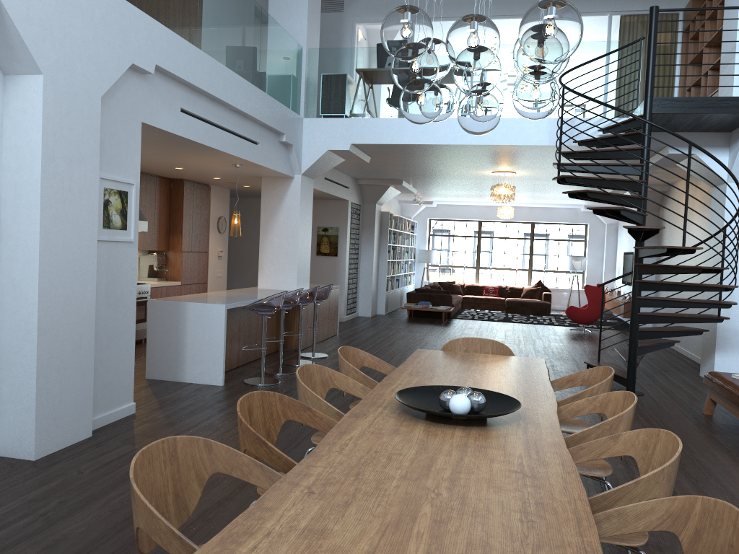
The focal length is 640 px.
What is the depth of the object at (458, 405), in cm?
293.1
